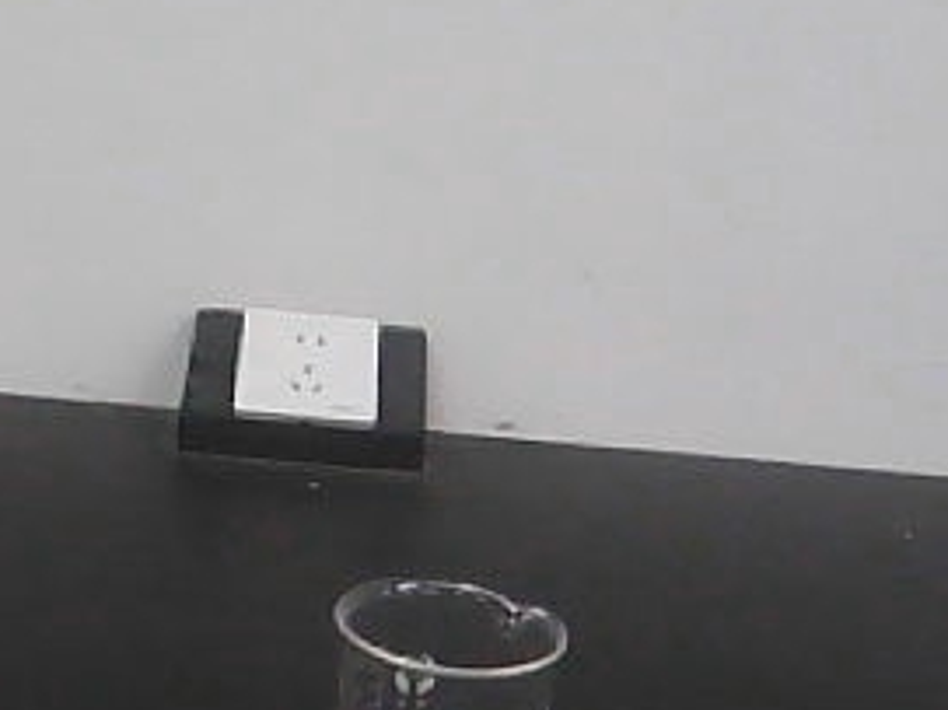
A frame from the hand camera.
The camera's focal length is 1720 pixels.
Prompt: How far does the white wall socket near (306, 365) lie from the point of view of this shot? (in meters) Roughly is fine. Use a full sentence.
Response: Measured from the camera, the white wall socket near (306, 365) is 1.02 m away.

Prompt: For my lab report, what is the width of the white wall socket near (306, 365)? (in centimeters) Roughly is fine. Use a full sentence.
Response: Edge to edge, the white wall socket near (306, 365) spans 8 cm.

